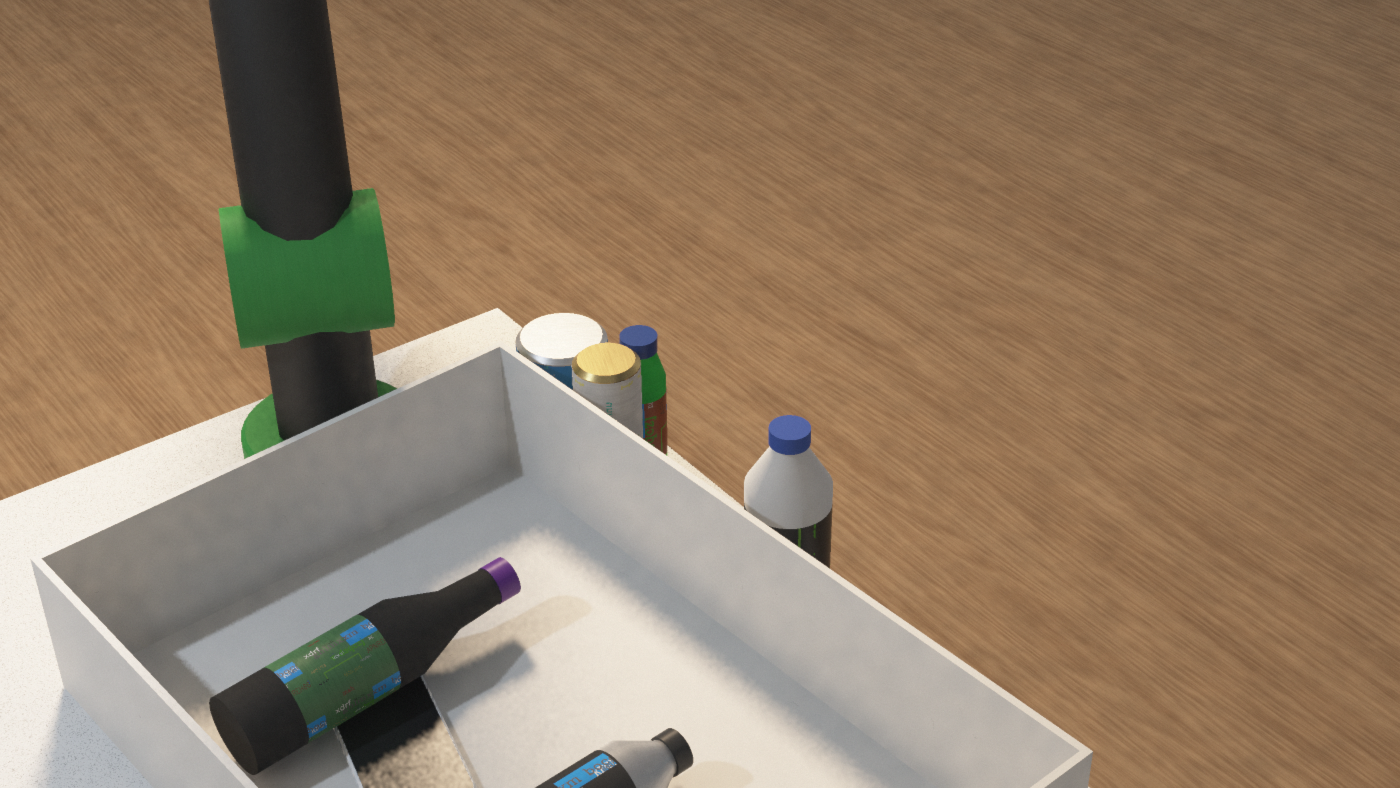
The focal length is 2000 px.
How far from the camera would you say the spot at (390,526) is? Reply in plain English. The camera sees the spot at (390,526) at a depth of 1.58 metres.
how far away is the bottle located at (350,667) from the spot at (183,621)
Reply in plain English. The spot at (183,621) and the bottle located at (350,667) are 0.19 metres apart.
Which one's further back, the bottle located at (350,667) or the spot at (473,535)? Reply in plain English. Ranking the bottle located at (350,667) and the spot at (473,535) by depth, the farther comes out as the spot at (473,535).
